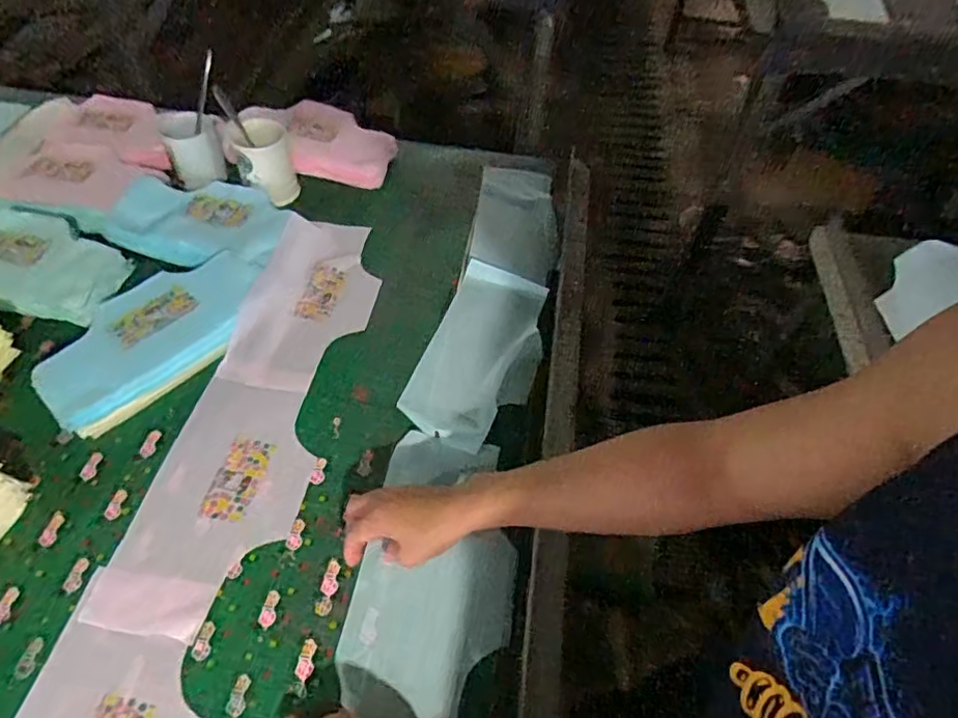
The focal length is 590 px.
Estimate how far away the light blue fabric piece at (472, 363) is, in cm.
79.6
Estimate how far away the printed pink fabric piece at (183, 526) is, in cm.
65.8
